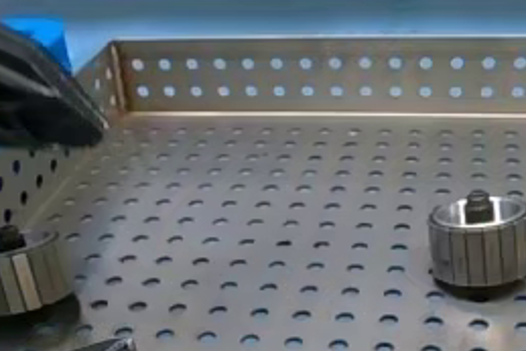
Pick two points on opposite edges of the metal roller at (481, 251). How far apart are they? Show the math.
Physical span ≈ 3.4 cm
Endpoints: (481, 191), (481, 289)
Span in pixels = 289 - 191 = 98 px
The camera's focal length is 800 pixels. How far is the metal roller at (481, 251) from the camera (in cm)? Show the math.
Depth = focal length · physical span / span in pixels = 800 · 3.4 / 98 = 27.8 cm
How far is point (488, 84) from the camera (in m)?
0.40
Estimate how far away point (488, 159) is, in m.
0.36
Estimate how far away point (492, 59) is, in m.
0.39
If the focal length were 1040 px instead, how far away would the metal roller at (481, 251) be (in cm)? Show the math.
Depth = focal length · physical span / span in pixels = 1040 · 3.4 / 98 = 36.1 cm
